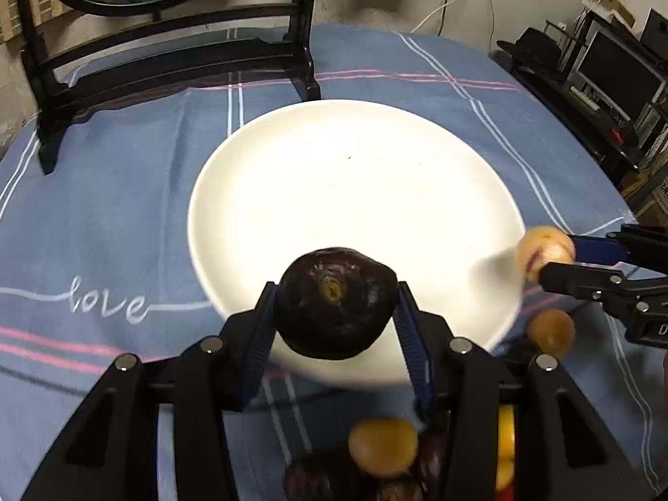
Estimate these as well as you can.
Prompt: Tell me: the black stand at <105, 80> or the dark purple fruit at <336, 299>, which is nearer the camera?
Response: the dark purple fruit

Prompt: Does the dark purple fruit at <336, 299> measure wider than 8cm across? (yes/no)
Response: no

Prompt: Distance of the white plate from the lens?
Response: approximately 26.2cm

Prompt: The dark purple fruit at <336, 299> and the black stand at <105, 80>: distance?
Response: approximately 37.4cm

